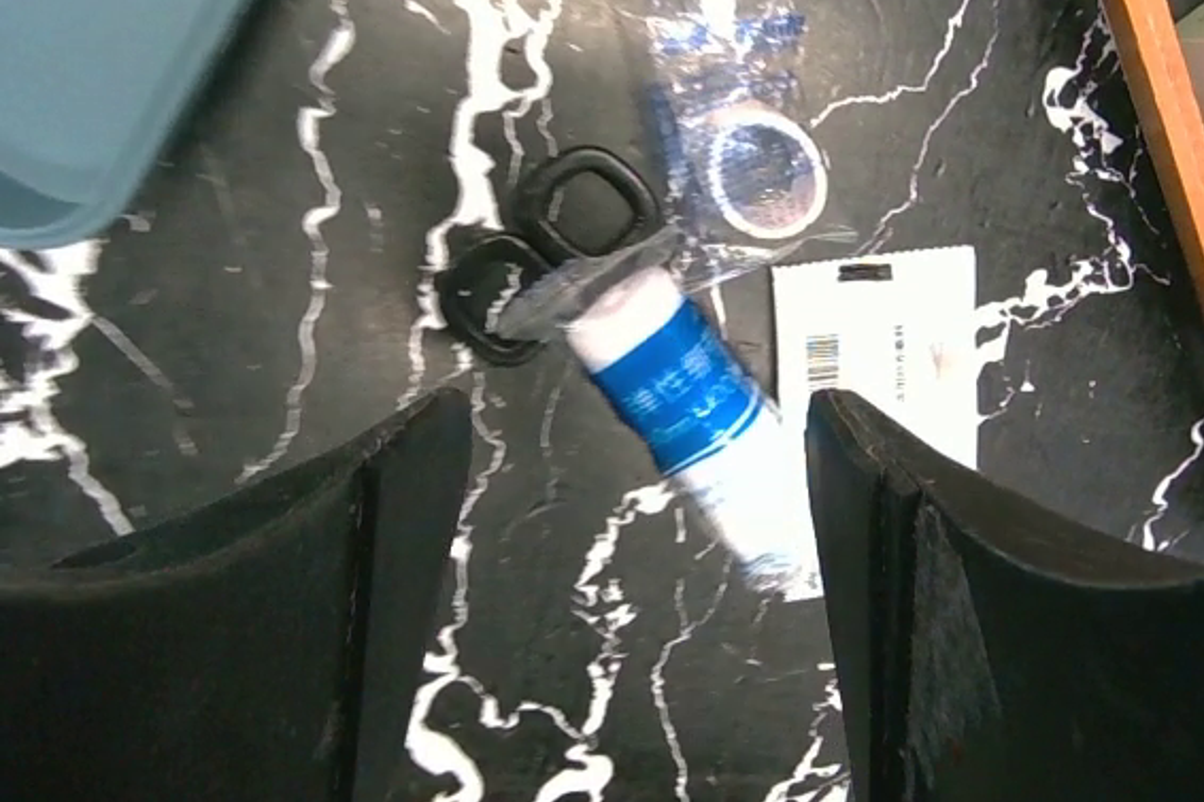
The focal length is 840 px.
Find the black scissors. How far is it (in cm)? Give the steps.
Position in the image: (532, 245)
Edge pixels: (458, 337), (630, 166)
Span in pixels = sqrt((630 - 458)**2 + (337 - 166)**2) = 243 px
True span ~ 6.2 cm
Distance from the camera = focal length * true span / span in pixels = 840 * 6.2 / 243 = 21.4 cm
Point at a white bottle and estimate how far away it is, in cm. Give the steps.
Position in the image: (664, 369)
Edge pixels: (668, 479), (768, 400)
Span in pixels = sqrt((768 - 668)**2 + (479 - 400)**2) = 127 px
True span ~ 3.1 cm
Distance from the camera = focal length * true span / span in pixels = 840 * 3.1 / 127 = 20.5 cm
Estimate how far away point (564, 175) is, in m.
0.209
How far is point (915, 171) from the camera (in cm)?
22.8
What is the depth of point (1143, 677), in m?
0.052
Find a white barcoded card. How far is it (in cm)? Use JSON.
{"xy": [877, 326], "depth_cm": 23.4}
